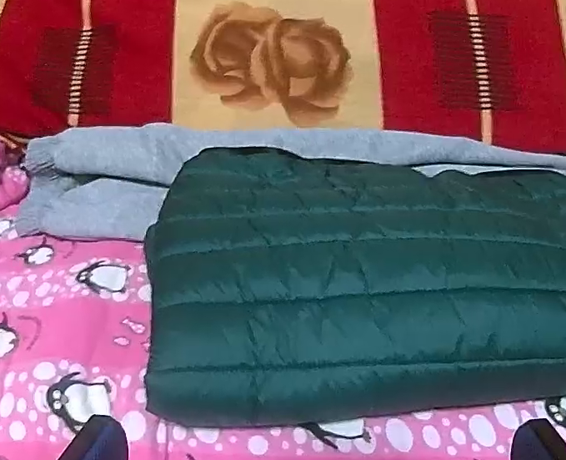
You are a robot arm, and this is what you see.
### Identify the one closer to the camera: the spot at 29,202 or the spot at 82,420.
the spot at 82,420

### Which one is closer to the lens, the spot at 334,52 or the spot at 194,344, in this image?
the spot at 194,344

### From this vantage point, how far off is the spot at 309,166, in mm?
476 millimeters

